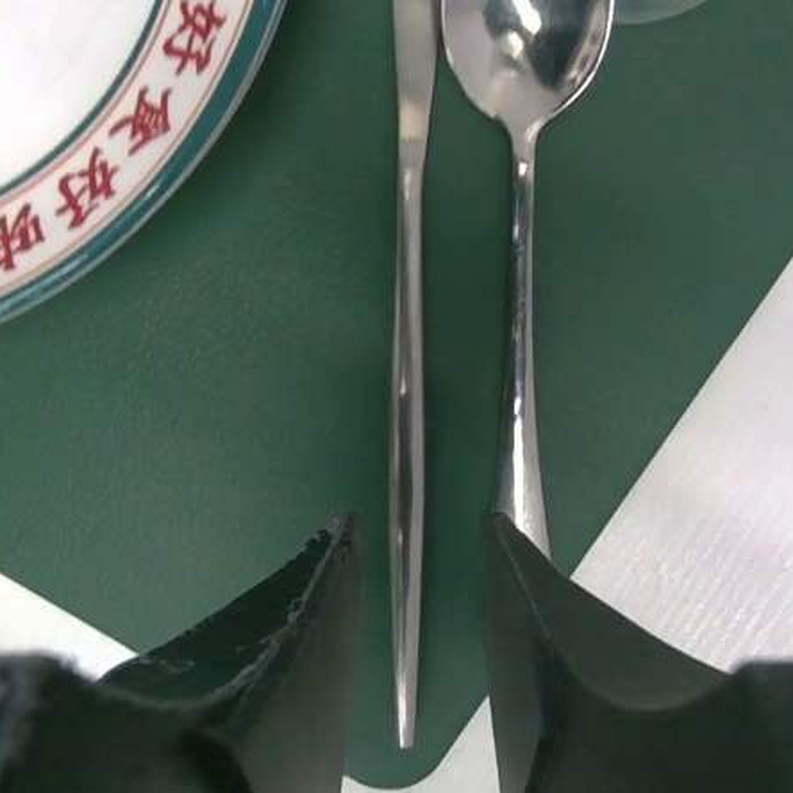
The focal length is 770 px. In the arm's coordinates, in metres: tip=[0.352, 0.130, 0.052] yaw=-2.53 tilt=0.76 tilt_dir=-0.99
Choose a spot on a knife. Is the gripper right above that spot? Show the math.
Knife: pixel (408, 358)
Where the gripper would land: (407, 485)
Error right in the image ≈ 0.000 m
Error up in the image ≈ 0.029 m
Image right, in the arm's axes = (cos(yaw), sin(yaw)) = (cos(-2.53), sin(-2.53)) = (-0.819, -0.574)
Image up, in the arm's axes = (-sin(yaw), cos(yaw)) = (0.574, -0.819)
Move = error right × image right + error up × image up = 0.000 × (-0.819, -0.574) + 0.029 × (0.574, -0.819) = (0.017, -0.024) m
Goal = tip + move = (0.352, 0.130) + (0.017, -0.024) = (0.369, 0.106) m
Distance to move = √(0.017² + (-0.024)²) = 0.029 m
Lined up (within 0.02 m)? 0.029 ≥ 0.02, so no
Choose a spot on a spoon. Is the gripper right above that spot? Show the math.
Spoon: pixel (520, 358)
Where the gripper would land: (407, 485)
Error right in the image ≈ 0.026 m
Error up in the image ≈ 0.030 m
Image right, in the arm's axes = (cos(yaw), sin(yaw)) = (cos(-2.53), sin(-2.53)) = (-0.819, -0.574)
Image up, in the arm's axes = (-sin(yaw), cos(yaw)) = (0.574, -0.819)
Move = error right × image right + error up × image up = 0.026 × (-0.819, -0.574) + 0.030 × (0.574, -0.819) = (-0.004, -0.039) m
Goal = tip + move = (0.352, 0.130) + (-0.004, -0.039) = (0.348, 0.091) m
Distance to move = √((-0.004)² + (-0.039)²) = 0.039 m
Lined up (within 0.02 m)? 0.039 ≥ 0.02, so no
